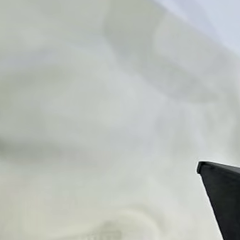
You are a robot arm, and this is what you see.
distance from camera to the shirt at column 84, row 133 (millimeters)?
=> Maybe 167 millimeters.
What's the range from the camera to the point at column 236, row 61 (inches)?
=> About 12.1 inches from the camera.
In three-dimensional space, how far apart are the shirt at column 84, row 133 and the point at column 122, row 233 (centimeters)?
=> Approximately 8.3 centimeters.
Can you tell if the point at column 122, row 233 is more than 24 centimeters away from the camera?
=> No
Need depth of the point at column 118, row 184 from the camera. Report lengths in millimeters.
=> The point at column 118, row 184 sits about 171 millimeters away.
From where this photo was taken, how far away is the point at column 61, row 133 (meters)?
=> Around 0.157 meters.
